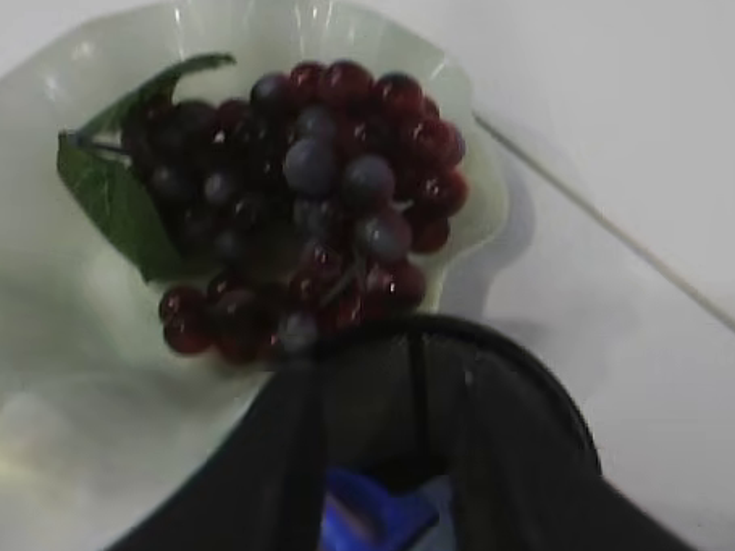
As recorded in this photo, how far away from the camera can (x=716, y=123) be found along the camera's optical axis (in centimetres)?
34.8

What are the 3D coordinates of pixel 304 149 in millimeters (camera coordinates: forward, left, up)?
(247, 20, 40)

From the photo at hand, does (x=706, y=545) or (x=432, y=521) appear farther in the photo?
(x=706, y=545)

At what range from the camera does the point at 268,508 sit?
0.081 metres

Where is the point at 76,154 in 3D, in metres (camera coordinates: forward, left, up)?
(0.306, 0.111, 0.047)

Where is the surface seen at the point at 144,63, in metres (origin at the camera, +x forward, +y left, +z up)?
(0.348, 0.098, 0.093)

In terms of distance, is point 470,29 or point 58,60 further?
point 470,29

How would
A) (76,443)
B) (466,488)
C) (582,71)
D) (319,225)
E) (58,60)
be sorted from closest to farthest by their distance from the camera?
(466,488), (319,225), (76,443), (58,60), (582,71)

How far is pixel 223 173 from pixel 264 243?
3.2 cm

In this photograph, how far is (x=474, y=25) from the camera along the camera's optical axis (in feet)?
1.315

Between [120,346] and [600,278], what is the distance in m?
0.189

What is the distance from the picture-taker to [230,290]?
29.5cm

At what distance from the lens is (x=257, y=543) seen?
7.5 cm

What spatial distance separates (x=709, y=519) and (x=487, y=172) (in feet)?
0.441

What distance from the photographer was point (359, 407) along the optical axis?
22.3cm

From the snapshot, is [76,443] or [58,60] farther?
[58,60]

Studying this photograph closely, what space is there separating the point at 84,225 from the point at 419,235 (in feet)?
0.528

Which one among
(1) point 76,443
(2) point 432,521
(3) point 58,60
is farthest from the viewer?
(3) point 58,60

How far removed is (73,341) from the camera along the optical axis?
0.309 m

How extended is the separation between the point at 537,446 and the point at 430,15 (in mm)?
355

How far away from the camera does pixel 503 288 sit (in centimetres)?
31.3

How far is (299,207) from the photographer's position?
26.6 centimetres

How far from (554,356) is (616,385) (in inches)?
0.93
